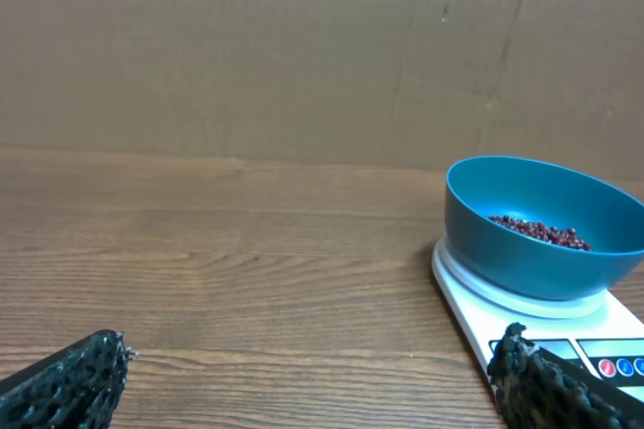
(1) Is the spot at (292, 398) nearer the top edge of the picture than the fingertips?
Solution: No.
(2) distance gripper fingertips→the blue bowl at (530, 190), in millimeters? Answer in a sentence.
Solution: The blue bowl at (530, 190) sits 389 millimeters from the gripper's fingertips.
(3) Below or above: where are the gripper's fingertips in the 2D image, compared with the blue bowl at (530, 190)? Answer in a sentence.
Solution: In the 2D image, the gripper's fingertips are below the blue bowl at (530, 190).
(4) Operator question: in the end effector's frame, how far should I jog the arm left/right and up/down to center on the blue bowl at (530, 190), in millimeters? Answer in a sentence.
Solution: In the gripper's own frame, pointing the fingers straight at the blue bowl at (530, 190) calls for a shift of 226 millimeters to the right and 82 millimeters down.
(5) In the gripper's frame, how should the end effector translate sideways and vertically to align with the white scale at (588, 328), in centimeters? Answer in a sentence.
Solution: Aligning the claw with the white scale at (588, 328) in the gripper's frame takes 22.1 centimeters to the right and 14.6 centimeters down.
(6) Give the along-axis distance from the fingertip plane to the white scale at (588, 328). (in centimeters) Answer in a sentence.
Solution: Counting only the direction the gripper points, the white scale at (588, 328) is ahead of the jaw tips by 16.8 centimeters.
